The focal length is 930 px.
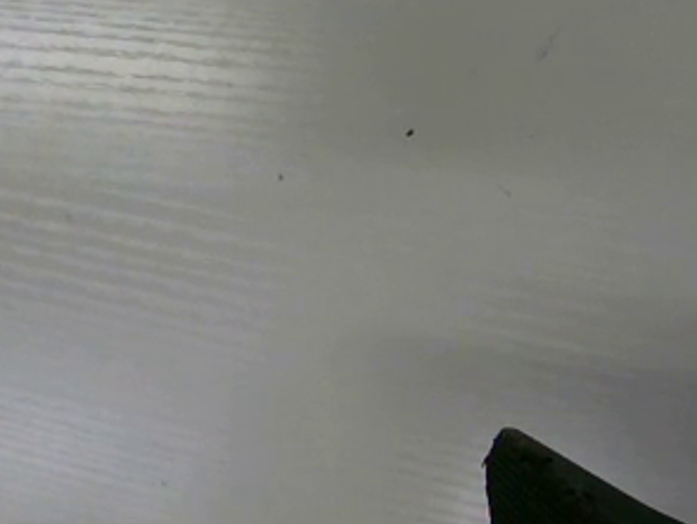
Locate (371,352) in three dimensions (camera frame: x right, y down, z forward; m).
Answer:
(0.006, 0.028, 0.289)

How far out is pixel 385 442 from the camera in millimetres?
292

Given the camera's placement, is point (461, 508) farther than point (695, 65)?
Yes

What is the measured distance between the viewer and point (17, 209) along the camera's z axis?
297 millimetres

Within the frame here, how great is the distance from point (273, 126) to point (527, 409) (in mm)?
114

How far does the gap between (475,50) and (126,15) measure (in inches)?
4.13

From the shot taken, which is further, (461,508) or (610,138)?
(461,508)

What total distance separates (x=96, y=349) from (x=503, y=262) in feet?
0.436

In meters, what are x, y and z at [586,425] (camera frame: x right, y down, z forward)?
(0.070, 0.049, 0.283)

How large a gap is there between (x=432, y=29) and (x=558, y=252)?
7.3 centimetres

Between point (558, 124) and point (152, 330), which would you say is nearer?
point (558, 124)

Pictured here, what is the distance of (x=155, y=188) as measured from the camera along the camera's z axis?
0.290 metres

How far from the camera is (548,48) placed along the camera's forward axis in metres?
0.271

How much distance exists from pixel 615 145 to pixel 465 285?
0.187ft

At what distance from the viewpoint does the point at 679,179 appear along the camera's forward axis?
0.889 feet

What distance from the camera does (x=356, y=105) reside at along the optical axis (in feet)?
0.917

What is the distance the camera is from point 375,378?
0.950 ft

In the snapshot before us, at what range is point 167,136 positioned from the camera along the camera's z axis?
0.288 metres

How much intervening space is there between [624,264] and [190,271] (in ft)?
0.425

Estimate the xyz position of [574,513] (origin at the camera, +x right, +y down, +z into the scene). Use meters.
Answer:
(0.026, 0.029, 0.109)

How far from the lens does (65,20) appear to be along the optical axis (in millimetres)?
287
